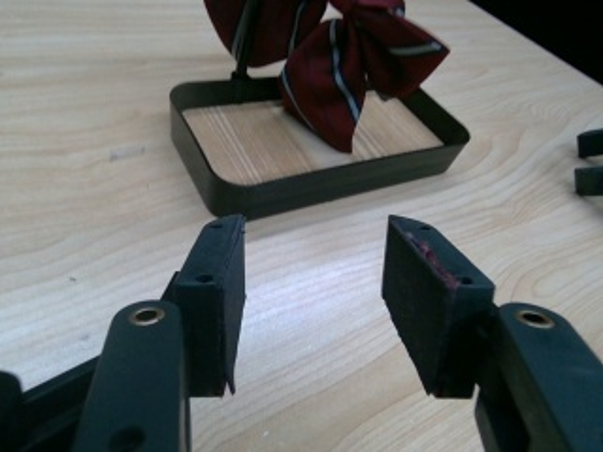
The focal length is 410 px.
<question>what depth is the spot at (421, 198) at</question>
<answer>Approximately 28.9 cm</answer>
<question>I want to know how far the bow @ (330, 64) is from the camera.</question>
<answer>Approximately 25.0 cm</answer>
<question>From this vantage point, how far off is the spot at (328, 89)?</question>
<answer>Approximately 25.6 cm</answer>
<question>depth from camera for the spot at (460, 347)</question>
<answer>Approximately 7.7 cm</answer>
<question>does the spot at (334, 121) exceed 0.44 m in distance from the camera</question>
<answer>No</answer>
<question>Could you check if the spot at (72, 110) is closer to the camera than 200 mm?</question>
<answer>No</answer>
